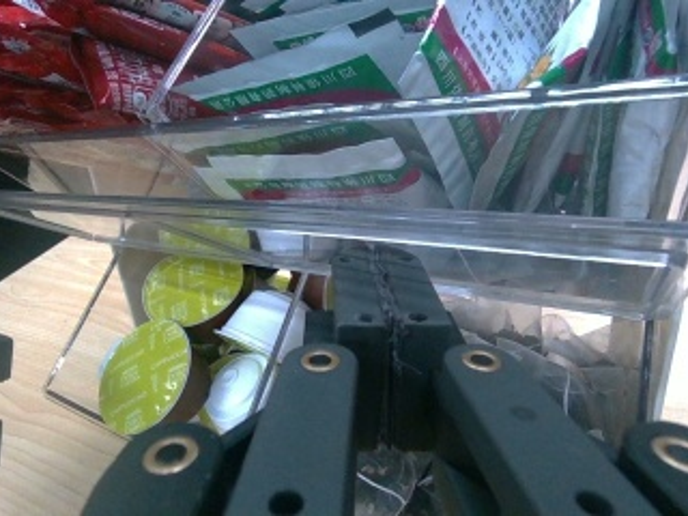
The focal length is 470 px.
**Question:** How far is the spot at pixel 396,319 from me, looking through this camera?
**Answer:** It's roughly 8.3 centimetres from the lens.

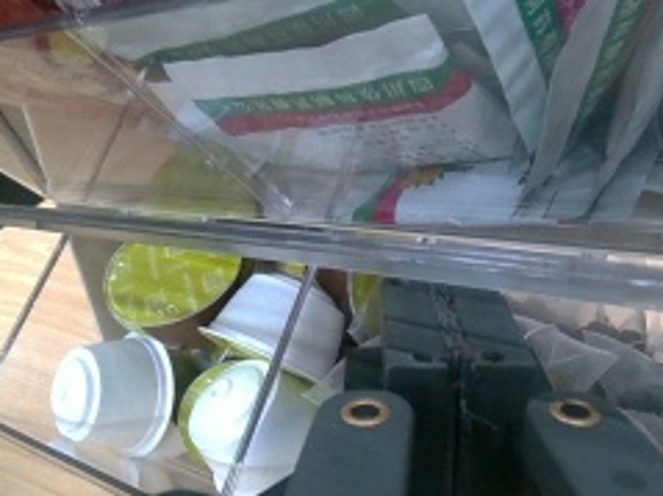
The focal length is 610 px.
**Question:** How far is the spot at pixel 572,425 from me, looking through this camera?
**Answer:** It's roughly 6.5 centimetres from the lens.

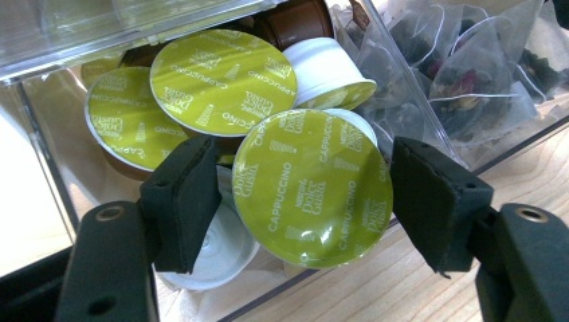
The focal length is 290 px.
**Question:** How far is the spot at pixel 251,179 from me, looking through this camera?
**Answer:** It's roughly 8.0 centimetres from the lens.

